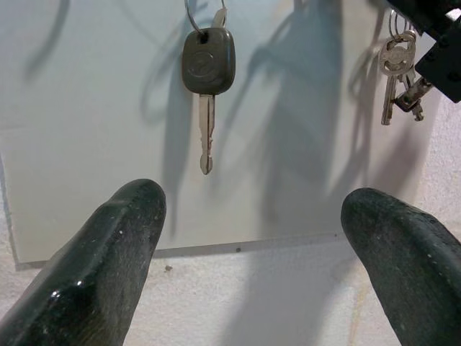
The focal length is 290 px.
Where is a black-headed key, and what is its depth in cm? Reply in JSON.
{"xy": [209, 52], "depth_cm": 15.3}
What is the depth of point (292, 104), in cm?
18.6
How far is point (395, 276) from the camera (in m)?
0.07
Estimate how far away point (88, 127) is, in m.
0.16
